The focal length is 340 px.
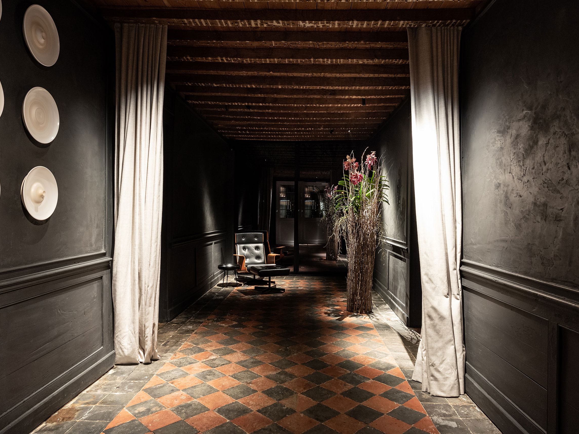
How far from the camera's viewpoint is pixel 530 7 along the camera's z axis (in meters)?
2.00

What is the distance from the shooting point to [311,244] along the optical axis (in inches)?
536

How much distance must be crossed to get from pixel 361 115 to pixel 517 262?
4.03m

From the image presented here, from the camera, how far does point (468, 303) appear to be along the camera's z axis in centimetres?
273

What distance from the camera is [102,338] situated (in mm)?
2916

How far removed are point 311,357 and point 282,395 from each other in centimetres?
78

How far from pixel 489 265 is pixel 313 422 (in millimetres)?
1614

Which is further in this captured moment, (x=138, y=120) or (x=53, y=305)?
(x=138, y=120)

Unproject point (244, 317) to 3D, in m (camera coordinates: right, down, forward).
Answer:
(-0.61, 1.37, 4.60)

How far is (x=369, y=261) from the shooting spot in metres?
4.65

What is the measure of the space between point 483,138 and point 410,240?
2026 mm

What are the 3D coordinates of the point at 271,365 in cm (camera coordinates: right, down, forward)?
(-17, 136, 308)

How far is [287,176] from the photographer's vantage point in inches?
508

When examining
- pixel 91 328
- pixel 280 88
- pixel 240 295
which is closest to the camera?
pixel 91 328

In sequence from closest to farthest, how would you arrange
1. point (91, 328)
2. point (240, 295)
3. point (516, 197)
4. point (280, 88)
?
point (516, 197) → point (91, 328) → point (280, 88) → point (240, 295)

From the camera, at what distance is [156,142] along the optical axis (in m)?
3.05

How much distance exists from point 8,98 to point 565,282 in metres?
3.21

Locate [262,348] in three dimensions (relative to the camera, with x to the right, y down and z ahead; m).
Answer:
(-0.28, 1.37, 3.50)

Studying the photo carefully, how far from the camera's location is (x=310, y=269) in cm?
835

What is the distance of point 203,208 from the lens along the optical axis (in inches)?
236

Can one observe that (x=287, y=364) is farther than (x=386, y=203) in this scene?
No

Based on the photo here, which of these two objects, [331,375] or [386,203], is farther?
[386,203]

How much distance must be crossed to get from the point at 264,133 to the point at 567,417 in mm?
6379
